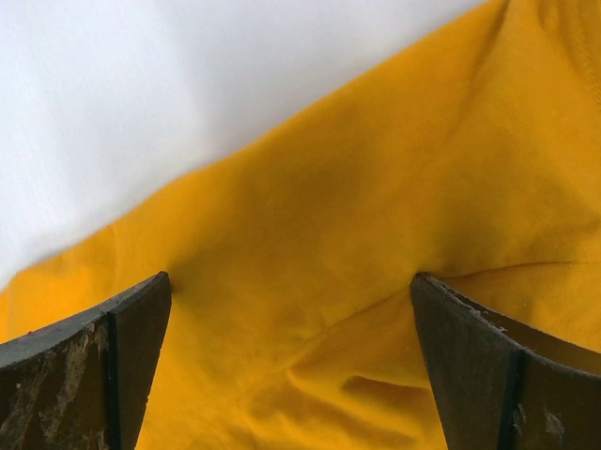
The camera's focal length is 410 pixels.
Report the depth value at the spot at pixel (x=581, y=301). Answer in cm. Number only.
12.7
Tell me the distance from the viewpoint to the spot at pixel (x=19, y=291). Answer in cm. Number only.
19.0
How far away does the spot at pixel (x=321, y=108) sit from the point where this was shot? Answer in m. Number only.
0.143
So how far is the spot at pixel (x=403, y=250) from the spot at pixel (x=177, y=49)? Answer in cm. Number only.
11.5
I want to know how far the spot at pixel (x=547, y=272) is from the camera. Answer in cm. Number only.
12.9
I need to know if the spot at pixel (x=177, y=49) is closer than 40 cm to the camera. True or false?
True.
